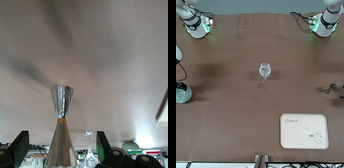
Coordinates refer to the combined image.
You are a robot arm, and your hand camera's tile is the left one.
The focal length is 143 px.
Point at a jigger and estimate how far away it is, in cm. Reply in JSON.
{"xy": [61, 126], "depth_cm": 21.4}
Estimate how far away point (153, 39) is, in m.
0.142
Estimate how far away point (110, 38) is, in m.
0.140
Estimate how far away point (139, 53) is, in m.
0.160
